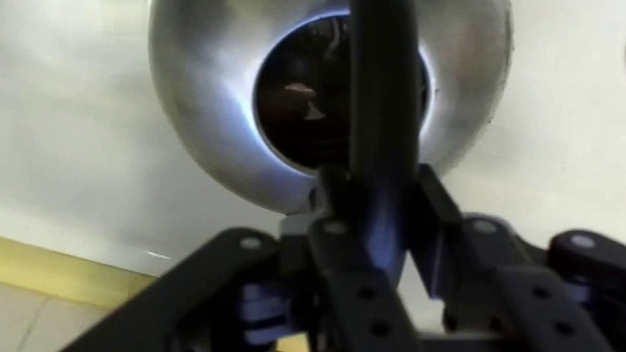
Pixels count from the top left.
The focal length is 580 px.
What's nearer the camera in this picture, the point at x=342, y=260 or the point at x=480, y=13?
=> point at x=342, y=260
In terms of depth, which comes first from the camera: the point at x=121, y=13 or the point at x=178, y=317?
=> point at x=178, y=317
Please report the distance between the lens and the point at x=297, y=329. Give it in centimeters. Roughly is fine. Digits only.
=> 13
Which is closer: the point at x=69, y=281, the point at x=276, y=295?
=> point at x=276, y=295
